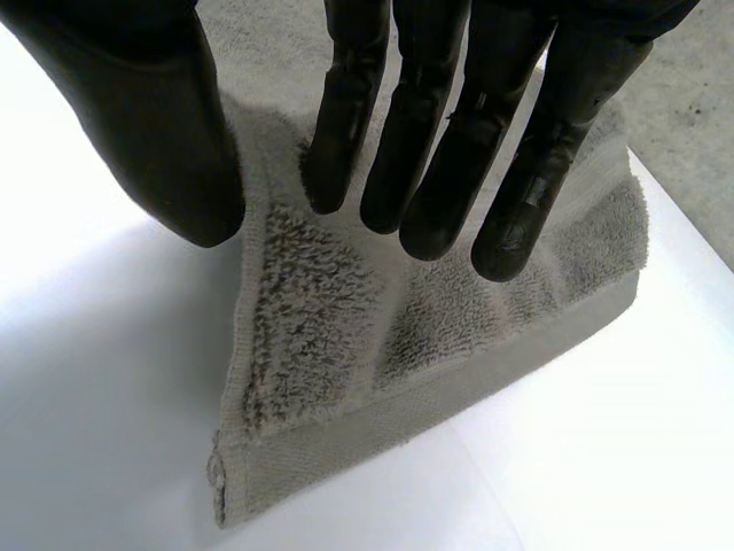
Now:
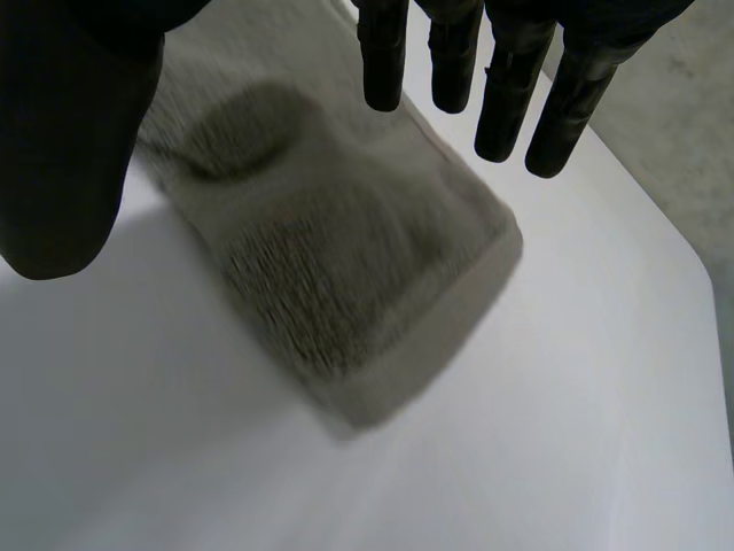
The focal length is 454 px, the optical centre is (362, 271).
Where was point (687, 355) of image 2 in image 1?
out of view
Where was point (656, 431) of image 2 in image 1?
out of view
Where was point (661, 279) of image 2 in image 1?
out of view
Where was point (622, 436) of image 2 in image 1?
out of view
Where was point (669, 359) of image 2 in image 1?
out of view
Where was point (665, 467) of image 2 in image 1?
out of view
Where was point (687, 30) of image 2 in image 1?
out of view
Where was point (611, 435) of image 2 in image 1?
out of view
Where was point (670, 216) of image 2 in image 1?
out of view
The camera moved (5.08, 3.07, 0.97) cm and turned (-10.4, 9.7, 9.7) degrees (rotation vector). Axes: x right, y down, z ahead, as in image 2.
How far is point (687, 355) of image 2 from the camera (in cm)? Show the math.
Match in image 1: out of view, so can't triangulate
Estimated depth ≈ 39.4 cm
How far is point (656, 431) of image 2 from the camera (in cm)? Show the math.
Match in image 1: out of view, so can't triangulate
Estimated depth ≈ 29.9 cm
